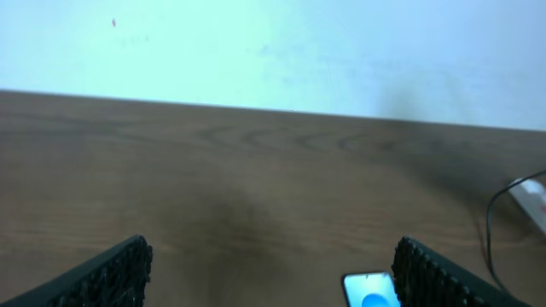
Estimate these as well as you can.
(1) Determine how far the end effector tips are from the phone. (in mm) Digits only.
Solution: 358
